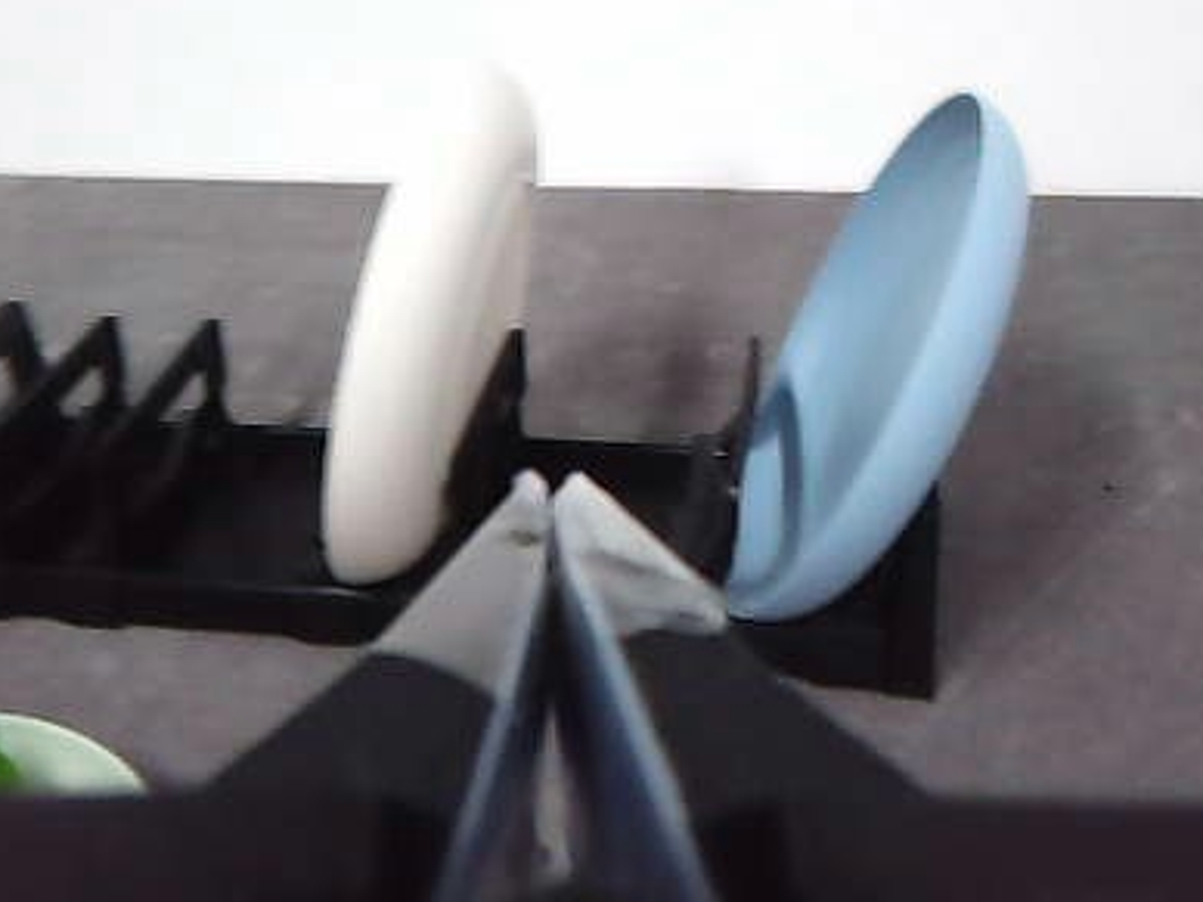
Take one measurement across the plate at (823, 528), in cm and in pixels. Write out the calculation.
Physical span ~ 17.3 cm
Opposite edges: (770, 618), (996, 108)
Span in the image = sqrt((996 - 770)**2 + (618 - 108)**2) = 558 px
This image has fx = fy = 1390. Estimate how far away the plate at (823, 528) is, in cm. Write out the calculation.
Depth = focal length * physical span / span in the image = 1390 * 17.3 / 558 = 43.1 cm
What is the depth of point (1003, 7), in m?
0.756
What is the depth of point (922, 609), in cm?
46.4
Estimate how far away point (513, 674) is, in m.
0.098
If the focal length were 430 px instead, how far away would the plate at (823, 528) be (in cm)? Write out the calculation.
Depth = focal length * physical span / span in the image = 430 * 17.3 / 558 = 13.3 cm
